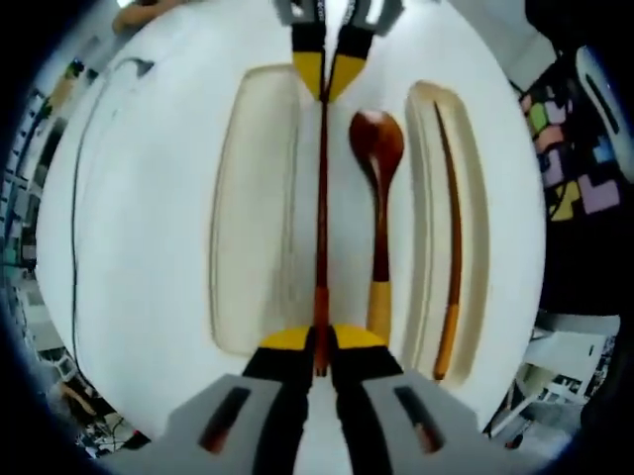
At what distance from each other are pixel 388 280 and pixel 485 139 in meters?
0.173

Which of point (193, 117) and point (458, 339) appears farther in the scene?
point (193, 117)

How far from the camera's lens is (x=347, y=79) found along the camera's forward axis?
0.116 m

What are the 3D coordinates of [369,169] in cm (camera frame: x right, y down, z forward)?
(3.0, -4.2, 12.6)

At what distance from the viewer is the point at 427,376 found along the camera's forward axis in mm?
114

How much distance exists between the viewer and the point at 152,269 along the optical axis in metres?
0.122

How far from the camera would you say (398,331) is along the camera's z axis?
0.394ft

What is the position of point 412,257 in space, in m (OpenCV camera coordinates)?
(0.058, 0.015, 0.126)

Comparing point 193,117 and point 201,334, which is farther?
point 193,117

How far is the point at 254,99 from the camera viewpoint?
0.141 m

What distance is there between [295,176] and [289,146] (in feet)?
0.078

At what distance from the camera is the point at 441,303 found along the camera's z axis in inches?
4.78

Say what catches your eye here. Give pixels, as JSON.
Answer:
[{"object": "thin black cable", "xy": [74, 199]}, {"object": "round white table", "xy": [139, 246]}]

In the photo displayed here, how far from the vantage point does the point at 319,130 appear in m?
0.137

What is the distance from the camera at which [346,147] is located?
0.443ft

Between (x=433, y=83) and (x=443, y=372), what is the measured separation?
0.759 feet

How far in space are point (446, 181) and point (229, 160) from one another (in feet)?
0.529
